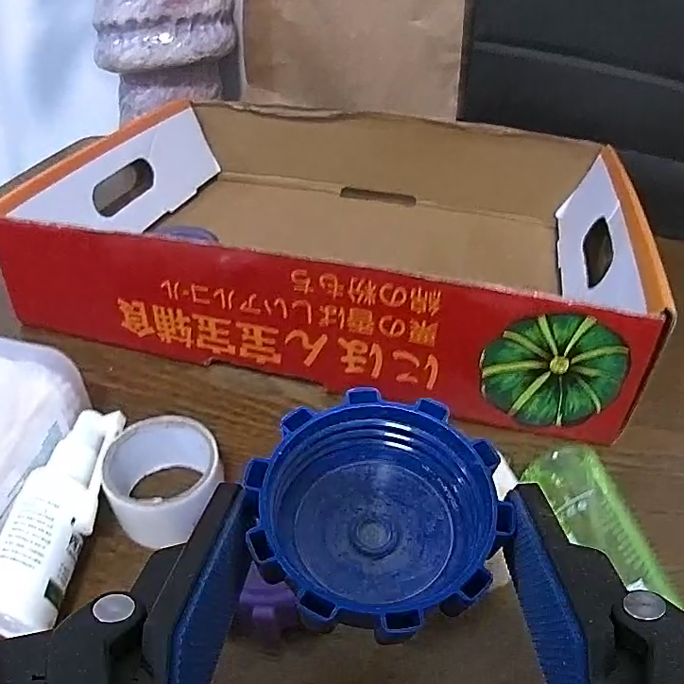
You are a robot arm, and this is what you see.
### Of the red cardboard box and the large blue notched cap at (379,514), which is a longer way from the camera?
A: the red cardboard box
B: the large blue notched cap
A

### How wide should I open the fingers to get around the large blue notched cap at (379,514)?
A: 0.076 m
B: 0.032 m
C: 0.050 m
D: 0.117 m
C

